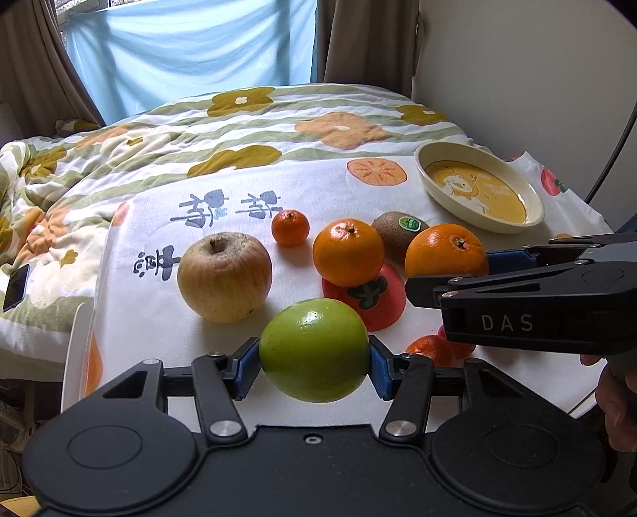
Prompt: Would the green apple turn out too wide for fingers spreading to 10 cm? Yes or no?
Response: No.

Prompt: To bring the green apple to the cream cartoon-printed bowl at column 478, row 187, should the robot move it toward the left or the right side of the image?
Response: Right.

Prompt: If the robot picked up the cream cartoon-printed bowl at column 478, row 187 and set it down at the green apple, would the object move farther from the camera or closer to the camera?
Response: Closer.

